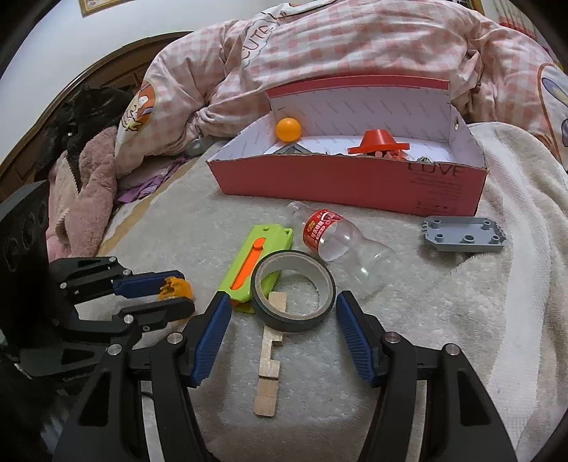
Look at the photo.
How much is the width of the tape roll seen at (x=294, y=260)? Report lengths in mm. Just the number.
48
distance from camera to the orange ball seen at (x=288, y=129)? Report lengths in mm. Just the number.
299
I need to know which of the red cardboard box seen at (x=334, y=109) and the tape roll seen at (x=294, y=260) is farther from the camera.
red cardboard box
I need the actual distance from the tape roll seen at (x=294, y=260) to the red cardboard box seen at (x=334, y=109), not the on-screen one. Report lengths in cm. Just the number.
25
